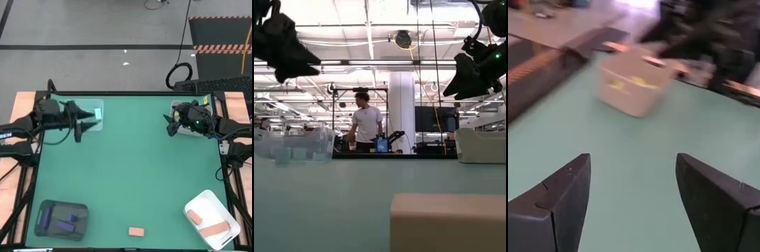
Q: Hey, is the white tray at 634,84 within 0.19m of your fingertips right now?
A: No
